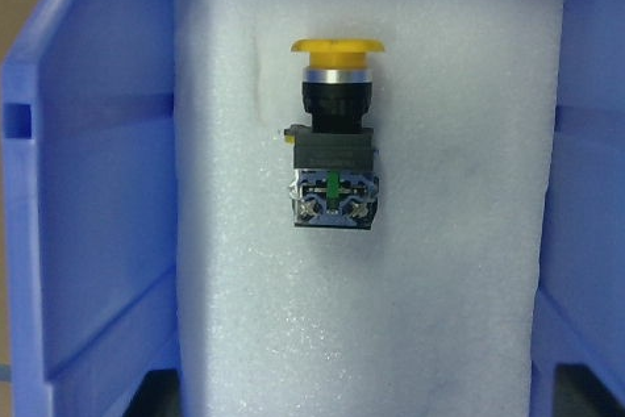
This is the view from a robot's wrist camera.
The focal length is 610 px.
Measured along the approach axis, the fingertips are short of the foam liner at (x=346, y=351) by 123 millimetres.
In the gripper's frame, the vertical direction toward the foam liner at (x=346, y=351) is down.
